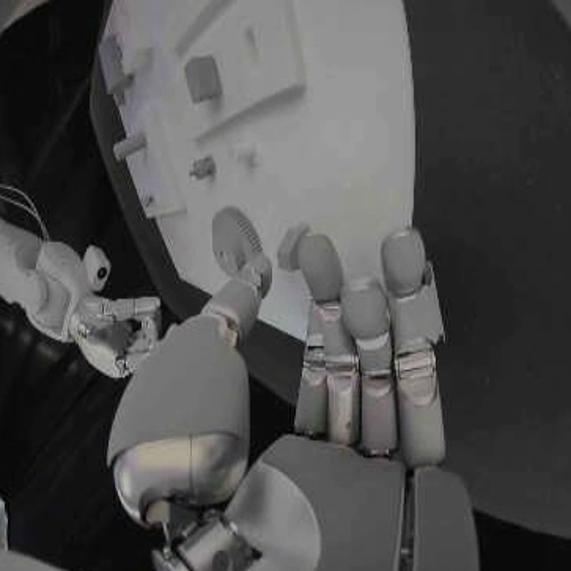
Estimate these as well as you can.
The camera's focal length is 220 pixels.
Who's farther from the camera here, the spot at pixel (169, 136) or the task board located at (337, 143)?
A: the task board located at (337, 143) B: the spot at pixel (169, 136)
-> B
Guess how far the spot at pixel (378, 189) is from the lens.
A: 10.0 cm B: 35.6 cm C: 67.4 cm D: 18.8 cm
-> A
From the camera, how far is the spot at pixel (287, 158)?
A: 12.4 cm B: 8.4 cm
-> A
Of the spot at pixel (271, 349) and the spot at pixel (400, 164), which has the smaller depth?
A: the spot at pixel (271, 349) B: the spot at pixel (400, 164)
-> B
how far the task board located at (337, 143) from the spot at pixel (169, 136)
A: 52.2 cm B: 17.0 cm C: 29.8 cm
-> B
